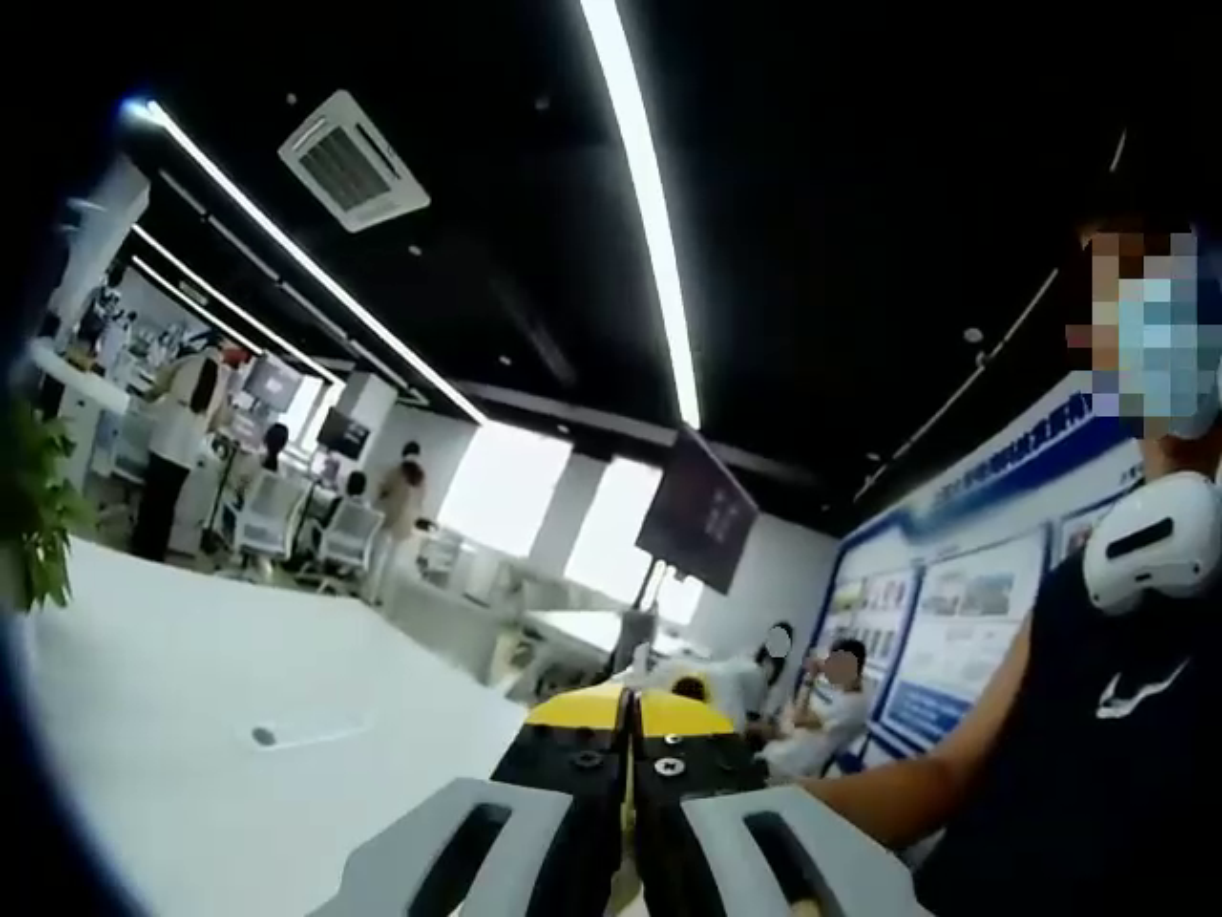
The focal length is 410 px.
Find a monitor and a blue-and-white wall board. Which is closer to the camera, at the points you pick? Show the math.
Monitor: pixel (701, 514), depth ≈ 116.9 cm
Blue-and-white wall board: pixel (936, 583), depth ≈ 182.8 cm
Comparison: 116.9 < 182.8
Closer to the camera: monitor
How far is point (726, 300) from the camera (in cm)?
214.0
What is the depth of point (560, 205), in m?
1.74
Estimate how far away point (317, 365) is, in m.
5.07
